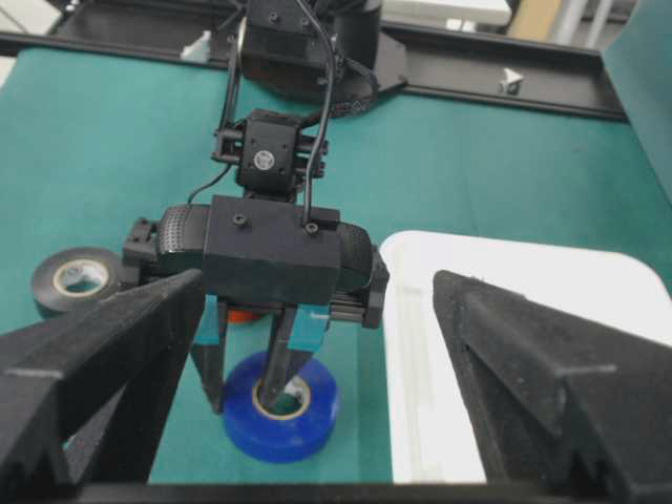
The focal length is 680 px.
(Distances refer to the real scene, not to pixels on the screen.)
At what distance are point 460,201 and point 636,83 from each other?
0.312m

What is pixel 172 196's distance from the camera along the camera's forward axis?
0.585 meters

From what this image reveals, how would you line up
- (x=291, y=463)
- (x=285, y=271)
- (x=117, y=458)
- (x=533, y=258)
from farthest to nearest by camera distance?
(x=533, y=258) → (x=291, y=463) → (x=285, y=271) → (x=117, y=458)

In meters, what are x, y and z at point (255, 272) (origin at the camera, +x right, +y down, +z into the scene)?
(-0.032, 0.004, 0.278)

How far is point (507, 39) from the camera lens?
89.3 cm

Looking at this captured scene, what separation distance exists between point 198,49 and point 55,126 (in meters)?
0.197

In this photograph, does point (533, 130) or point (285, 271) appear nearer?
point (285, 271)

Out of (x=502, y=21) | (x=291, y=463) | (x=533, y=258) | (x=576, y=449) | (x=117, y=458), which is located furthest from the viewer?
(x=502, y=21)

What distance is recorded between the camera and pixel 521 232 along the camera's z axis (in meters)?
0.616

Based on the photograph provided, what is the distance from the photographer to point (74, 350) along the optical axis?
0.098 meters

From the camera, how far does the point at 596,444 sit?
0.261 ft

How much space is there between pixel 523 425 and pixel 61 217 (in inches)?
19.58

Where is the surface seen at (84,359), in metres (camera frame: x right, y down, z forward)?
(-0.035, 0.014, 0.095)

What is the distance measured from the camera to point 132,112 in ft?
2.206

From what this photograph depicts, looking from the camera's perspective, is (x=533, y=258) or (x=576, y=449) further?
(x=533, y=258)

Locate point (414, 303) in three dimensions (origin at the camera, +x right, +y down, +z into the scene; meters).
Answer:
(0.062, 0.032, 0.523)

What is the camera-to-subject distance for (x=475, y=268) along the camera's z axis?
0.536 m

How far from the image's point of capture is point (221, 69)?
760 mm

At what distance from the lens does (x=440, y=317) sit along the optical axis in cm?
15.1

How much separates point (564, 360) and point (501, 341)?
0.018m

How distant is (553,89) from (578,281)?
0.382m

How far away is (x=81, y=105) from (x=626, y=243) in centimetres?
53.7
